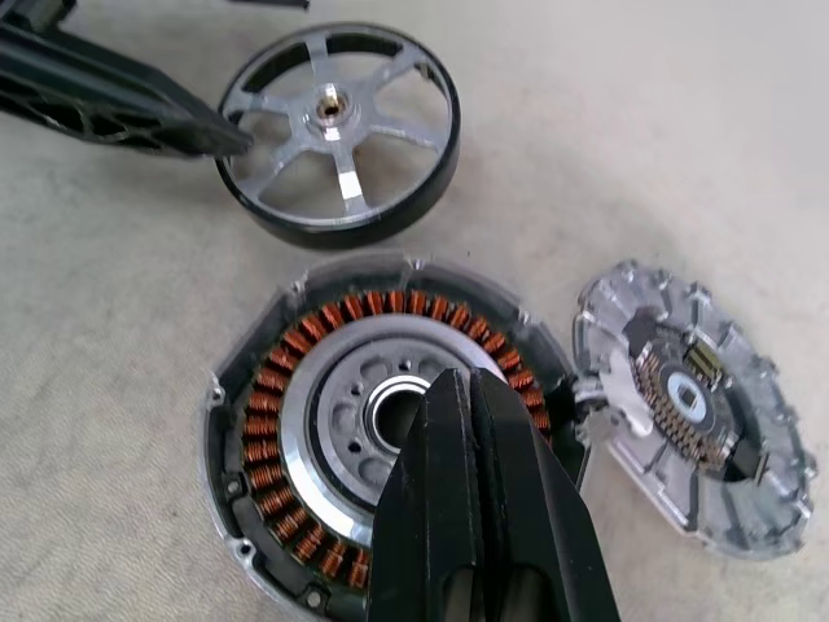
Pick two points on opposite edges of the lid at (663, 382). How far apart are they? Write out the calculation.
Real size ≈ 9.9 cm
Edges: (580, 299), (805, 523)
Size in the image = √((805 − 580)² + (523 − 299)²) = 317 px
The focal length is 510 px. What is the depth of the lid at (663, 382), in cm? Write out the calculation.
Distance = focal length × real size / size in the image = 510 × 9.9 / 317 = 15.9 cm
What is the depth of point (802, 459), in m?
0.174
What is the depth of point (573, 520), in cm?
6.5
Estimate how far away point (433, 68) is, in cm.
19.1
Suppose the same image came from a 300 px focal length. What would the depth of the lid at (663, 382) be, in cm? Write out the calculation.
Distance = focal length × real size / size in the image = 300 × 9.9 / 317 = 9.4 cm
